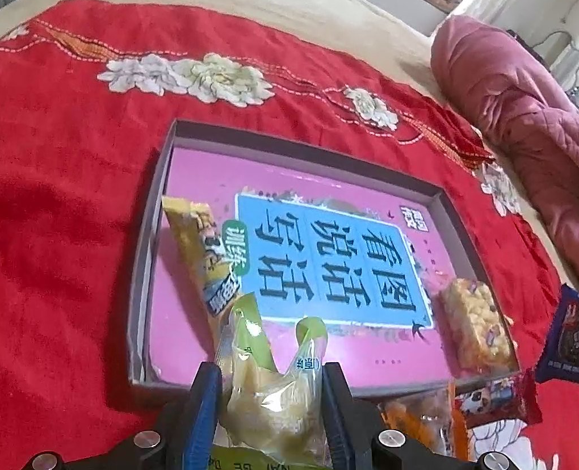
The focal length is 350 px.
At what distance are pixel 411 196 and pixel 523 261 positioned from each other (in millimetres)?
228

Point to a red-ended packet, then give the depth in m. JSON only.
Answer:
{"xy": [499, 398], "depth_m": 0.178}

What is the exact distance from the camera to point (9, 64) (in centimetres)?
27.6

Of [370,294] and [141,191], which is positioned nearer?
[141,191]

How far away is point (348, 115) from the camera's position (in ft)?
1.472

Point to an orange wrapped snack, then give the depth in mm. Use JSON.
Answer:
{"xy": [416, 412], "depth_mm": 169}

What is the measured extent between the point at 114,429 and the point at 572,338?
27.1 cm

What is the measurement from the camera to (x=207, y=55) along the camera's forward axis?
419 millimetres

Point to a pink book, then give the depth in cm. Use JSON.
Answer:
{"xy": [308, 244], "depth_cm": 27.8}

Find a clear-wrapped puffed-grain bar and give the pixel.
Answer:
(477, 324)

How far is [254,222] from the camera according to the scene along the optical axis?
10.75 inches

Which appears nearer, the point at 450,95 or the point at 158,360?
the point at 158,360

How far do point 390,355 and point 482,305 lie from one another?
0.105 m

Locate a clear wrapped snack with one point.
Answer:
(275, 403)

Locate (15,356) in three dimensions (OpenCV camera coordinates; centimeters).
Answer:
(-14.8, 6.0, 13.7)

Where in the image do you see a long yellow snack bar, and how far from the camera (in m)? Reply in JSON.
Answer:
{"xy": [198, 251], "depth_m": 0.199}

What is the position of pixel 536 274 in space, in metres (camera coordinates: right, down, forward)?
(0.385, 0.047, 0.445)

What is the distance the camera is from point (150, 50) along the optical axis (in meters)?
0.392

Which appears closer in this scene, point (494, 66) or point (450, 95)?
point (494, 66)

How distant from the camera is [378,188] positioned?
36.8cm

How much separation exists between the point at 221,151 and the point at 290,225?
0.095 m

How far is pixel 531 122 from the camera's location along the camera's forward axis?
627 mm

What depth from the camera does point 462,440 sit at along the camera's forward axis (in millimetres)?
151
